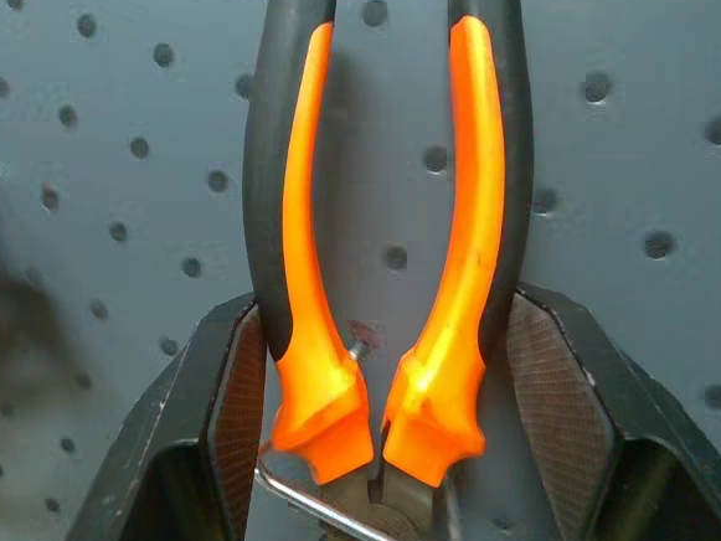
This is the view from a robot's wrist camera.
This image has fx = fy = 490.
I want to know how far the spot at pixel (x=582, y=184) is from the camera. 0.104 m
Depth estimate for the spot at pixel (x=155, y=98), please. 0.122 m
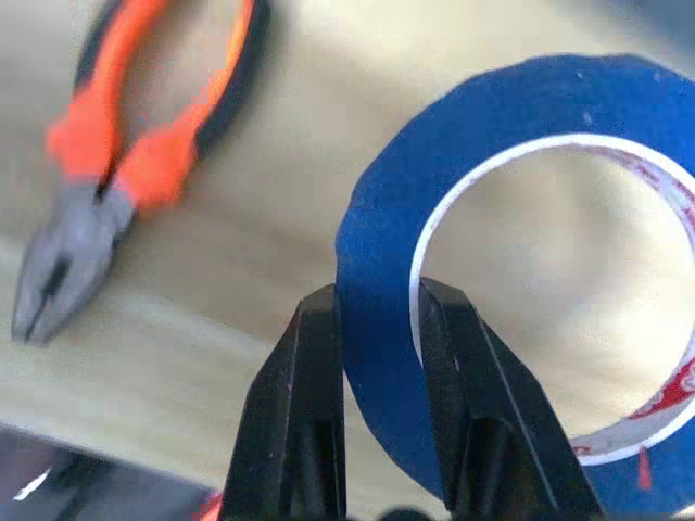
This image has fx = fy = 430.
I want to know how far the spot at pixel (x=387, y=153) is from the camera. 0.100 m
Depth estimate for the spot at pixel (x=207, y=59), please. 0.151 m
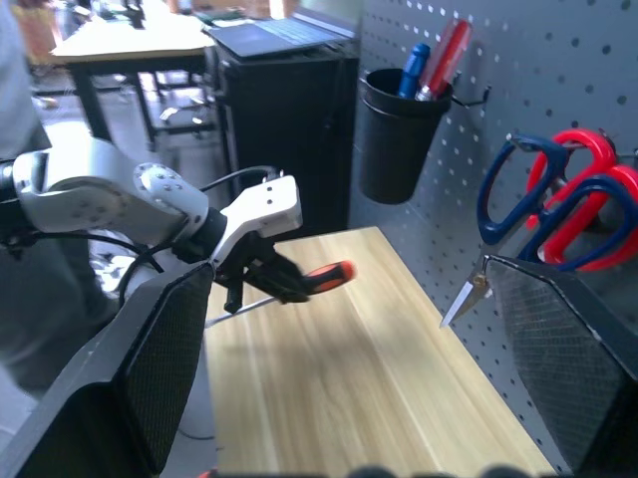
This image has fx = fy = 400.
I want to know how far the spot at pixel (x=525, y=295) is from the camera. 0.086 m
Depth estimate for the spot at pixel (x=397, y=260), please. 0.588 m
